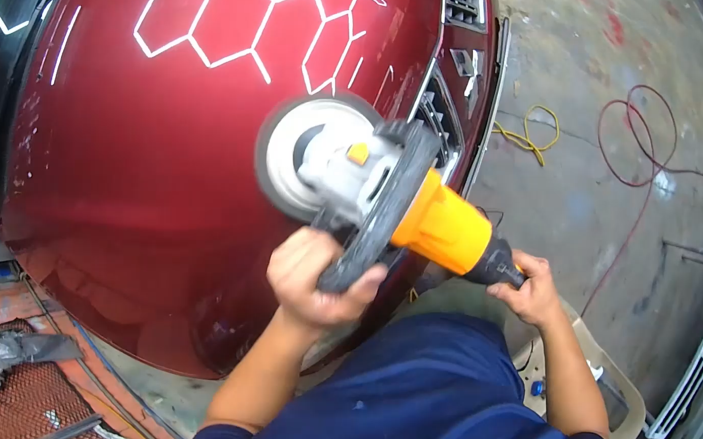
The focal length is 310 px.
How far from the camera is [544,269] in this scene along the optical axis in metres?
0.378

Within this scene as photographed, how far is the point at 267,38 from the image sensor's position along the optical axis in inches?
28.92

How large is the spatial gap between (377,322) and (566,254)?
1.083 metres

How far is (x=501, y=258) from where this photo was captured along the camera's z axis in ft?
1.168

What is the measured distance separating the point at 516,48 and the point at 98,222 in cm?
196.5

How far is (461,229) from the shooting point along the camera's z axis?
1.075 ft

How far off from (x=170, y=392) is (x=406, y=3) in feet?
5.828

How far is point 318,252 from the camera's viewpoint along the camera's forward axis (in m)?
0.261

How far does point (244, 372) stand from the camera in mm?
330

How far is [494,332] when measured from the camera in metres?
0.503

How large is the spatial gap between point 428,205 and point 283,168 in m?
0.175

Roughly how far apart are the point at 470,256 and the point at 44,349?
6.226 feet

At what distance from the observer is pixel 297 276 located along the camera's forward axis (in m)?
0.256

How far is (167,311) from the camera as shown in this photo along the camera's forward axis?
0.712 metres

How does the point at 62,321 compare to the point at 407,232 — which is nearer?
the point at 407,232

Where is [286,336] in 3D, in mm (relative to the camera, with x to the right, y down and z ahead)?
(-68, 128, 319)

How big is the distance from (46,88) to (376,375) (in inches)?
74.66

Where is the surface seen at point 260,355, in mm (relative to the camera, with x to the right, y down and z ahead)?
(-101, 159, 326)

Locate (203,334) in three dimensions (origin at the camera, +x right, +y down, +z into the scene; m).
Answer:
(-0.384, 0.311, 0.725)
